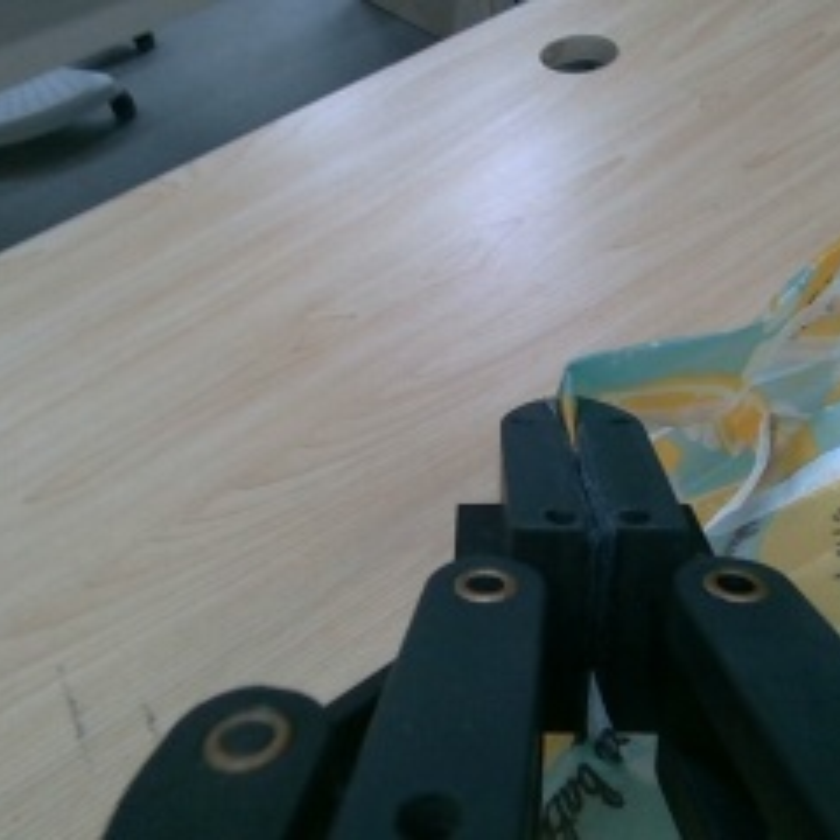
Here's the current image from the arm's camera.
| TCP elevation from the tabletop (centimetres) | 14 |
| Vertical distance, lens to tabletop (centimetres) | 24 |
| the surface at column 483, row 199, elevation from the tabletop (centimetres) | 0 |
